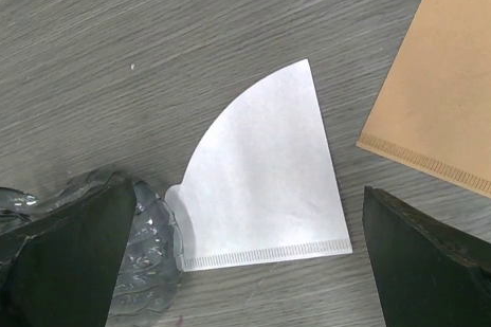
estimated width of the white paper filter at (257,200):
11 cm
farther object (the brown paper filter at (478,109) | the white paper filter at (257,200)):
the white paper filter
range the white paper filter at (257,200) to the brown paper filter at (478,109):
14 cm
